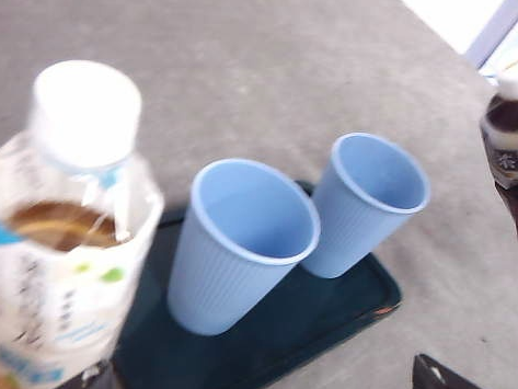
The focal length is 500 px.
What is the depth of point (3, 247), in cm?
16.9
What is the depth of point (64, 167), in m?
0.161
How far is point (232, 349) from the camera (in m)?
0.362
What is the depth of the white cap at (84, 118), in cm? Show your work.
Real span: about 3.4 cm
Edge pixels: (79, 167), (91, 61)
Apparent span = sqrt((91 - 79)^2 + (167 - 61)^2) = 107 px
Distance = focal length * real span / apparent span = 500 * 3.4 / 107 = 15.9 cm
